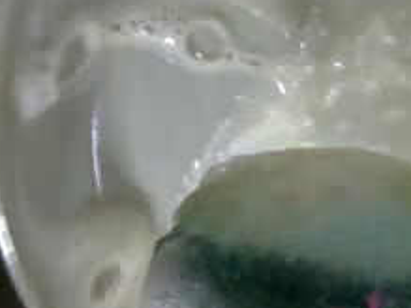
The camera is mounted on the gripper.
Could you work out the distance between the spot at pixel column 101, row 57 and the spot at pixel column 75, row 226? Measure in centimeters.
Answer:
3.5 cm
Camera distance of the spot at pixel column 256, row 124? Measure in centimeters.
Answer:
10.0 cm
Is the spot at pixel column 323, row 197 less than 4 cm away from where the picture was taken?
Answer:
no
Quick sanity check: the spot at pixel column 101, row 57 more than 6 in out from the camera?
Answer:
no
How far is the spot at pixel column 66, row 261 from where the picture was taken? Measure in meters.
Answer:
0.121 m
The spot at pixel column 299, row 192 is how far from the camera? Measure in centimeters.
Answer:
7.8 cm
